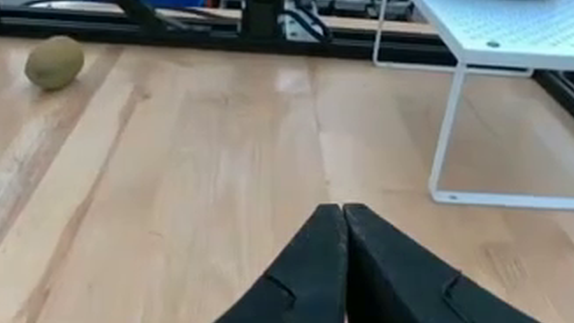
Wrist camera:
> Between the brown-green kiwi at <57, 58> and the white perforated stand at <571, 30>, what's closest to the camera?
the white perforated stand
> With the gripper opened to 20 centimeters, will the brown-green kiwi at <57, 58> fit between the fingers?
yes
